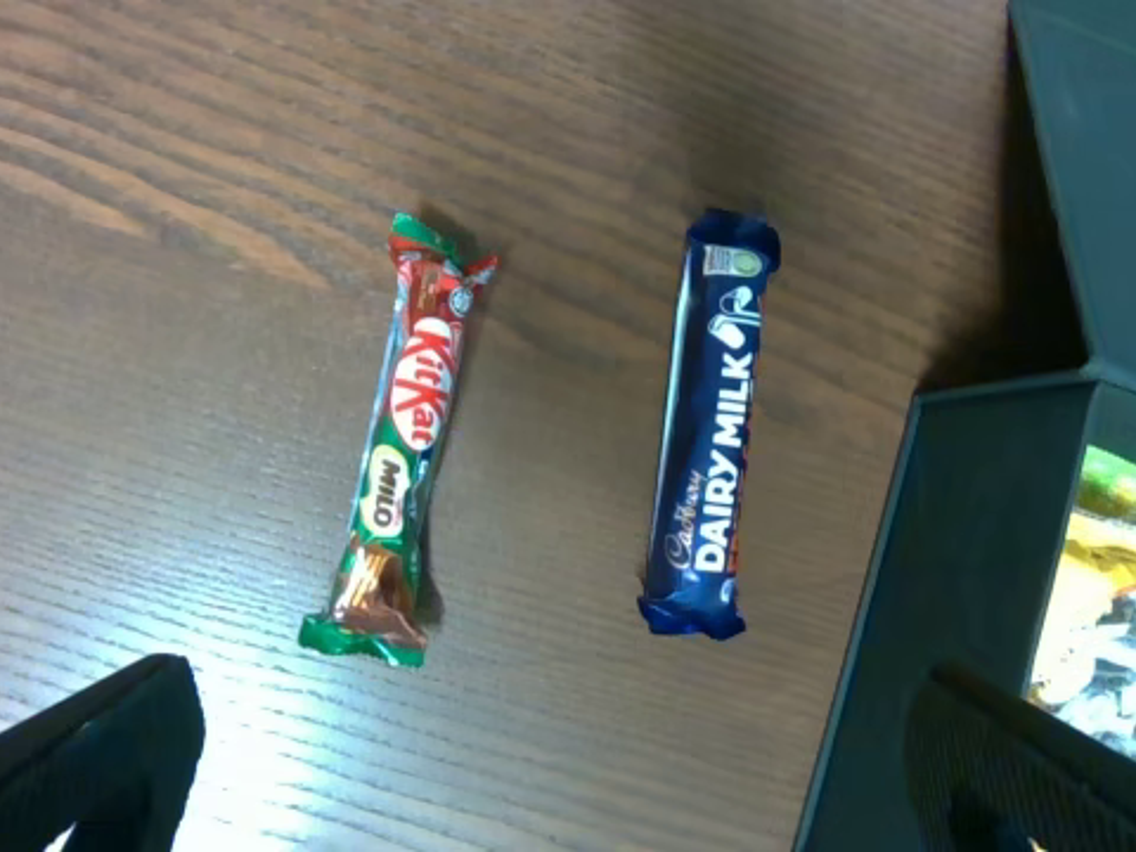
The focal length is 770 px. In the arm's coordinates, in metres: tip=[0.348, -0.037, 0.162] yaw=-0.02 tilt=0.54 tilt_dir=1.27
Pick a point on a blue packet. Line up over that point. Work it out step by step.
Blue packet: pixel (732, 261)
Spot straight below the gripper: (460, 557)
Error right in the image ≈ 0.087 m
Error up in the image ≈ 0.100 m
Image right, in the arm's axes = (cos(yaw), sin(yaw)) = (cos(-0.02), sin(-0.02)) = (1.000, -0.020)
Image up, in the arm's axes = (-sin(yaw), cos(yaw)) = (0.020, 1.000)
Move = error right × image right + error up × image up = 0.087 × (1.000, -0.020) + 0.100 × (0.020, 1.000) = (0.089, 0.098) m
Target = tip + move = (0.348, -0.037) + (0.089, 0.098) = (0.437, 0.061) m
Length of the move = √(0.089² + 0.098²) = 0.132 m
Already lined up (within 0.02 m)? 0.132 ≥ 0.02, so no
